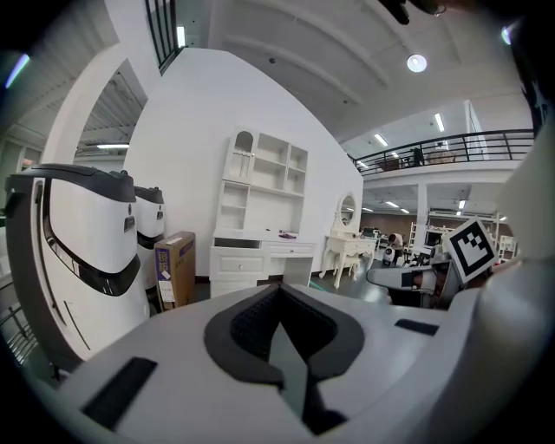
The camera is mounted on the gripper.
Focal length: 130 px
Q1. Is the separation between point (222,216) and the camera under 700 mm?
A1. no

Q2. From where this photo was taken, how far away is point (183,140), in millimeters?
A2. around 1202 mm

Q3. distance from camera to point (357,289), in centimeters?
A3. around 172.8 cm

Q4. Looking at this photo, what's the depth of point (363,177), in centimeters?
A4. around 391.8 cm

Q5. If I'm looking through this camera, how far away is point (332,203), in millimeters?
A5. around 2147 mm

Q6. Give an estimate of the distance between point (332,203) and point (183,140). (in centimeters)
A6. around 234.9 cm

